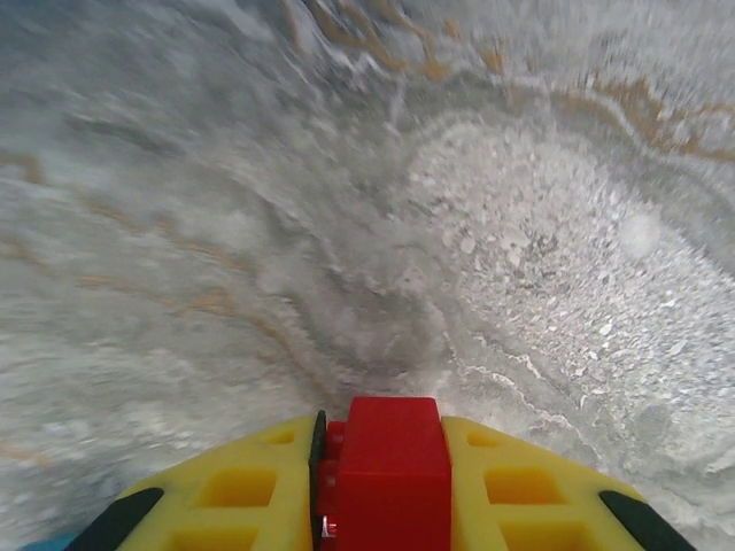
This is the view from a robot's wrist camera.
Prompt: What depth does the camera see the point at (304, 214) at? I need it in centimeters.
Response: It's 11.1 centimeters away.

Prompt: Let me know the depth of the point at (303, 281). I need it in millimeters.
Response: I'd say 113 millimeters.

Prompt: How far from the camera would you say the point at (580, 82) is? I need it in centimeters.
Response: About 11.5 centimeters from the camera.

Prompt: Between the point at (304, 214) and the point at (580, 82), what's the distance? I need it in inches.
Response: Close to 3.1 inches.

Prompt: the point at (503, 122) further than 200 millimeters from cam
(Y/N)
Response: N.

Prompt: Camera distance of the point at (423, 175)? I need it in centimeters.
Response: It's roughly 11.3 centimeters from the lens.

